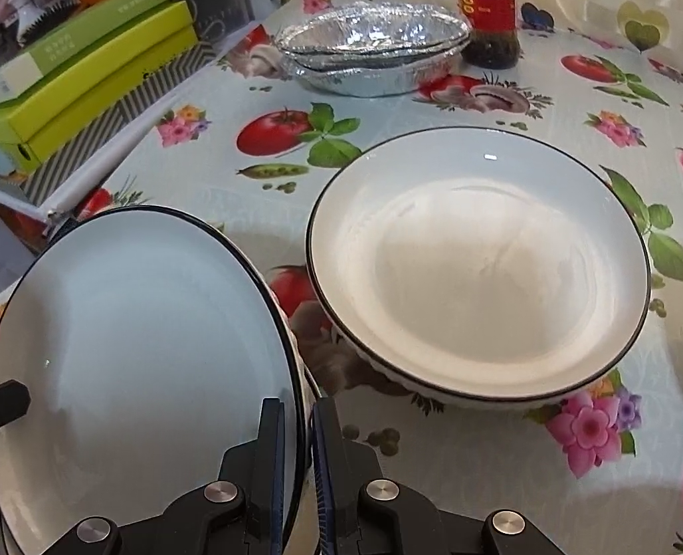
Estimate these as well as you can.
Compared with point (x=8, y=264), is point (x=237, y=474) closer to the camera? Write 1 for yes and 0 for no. 1
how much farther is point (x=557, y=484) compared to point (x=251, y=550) about 7.7cm
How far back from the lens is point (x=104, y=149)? about 39.3cm
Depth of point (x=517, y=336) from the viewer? about 18.4cm
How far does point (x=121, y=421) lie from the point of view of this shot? about 14.8cm
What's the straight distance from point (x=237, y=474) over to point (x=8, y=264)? about 116.6cm
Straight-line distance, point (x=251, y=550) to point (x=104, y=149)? about 46.0cm
